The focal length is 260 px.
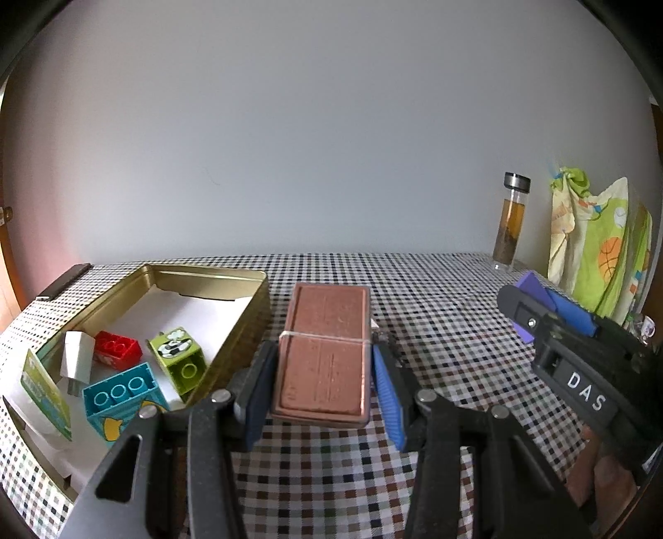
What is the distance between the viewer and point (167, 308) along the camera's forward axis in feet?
0.90

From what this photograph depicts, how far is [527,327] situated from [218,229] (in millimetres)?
481

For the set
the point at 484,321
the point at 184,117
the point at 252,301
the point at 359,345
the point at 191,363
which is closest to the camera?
the point at 359,345

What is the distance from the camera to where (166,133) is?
1.136 feet

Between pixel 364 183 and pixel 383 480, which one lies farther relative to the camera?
pixel 364 183

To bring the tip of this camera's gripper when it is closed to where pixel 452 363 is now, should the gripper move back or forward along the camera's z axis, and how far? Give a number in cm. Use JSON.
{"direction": "forward", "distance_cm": 9.1}

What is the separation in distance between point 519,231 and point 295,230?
47.5 cm

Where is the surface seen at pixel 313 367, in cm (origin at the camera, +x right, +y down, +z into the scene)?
(-0.4, 3.6, 10.5)

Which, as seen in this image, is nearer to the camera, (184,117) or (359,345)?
(359,345)

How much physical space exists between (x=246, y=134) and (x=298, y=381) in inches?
16.79

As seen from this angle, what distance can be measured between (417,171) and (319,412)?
473 mm

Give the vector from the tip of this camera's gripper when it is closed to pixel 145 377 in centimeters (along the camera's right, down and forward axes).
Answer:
(-12.8, 3.3, 0.9)

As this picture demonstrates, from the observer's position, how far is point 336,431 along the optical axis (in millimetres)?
160

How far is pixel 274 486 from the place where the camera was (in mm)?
118

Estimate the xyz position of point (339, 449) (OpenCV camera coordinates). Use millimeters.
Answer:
(10, 114, 147)

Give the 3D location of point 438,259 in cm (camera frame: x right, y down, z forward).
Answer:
(23.6, -4.8, 48.4)

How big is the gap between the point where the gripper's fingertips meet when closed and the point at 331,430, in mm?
78

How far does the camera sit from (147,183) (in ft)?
1.25

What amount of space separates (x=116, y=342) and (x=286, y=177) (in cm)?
36.9

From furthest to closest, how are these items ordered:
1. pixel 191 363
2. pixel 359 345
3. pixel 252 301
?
pixel 252 301
pixel 191 363
pixel 359 345

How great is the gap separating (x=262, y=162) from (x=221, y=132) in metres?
0.10

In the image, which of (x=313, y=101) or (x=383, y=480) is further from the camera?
(x=313, y=101)

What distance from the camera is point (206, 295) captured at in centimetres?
30.0

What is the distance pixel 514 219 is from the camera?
40.9cm

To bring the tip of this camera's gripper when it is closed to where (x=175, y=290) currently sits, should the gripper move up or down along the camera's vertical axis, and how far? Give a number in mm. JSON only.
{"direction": "up", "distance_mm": 24}

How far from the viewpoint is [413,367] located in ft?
0.72

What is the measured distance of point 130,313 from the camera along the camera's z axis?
0.826ft
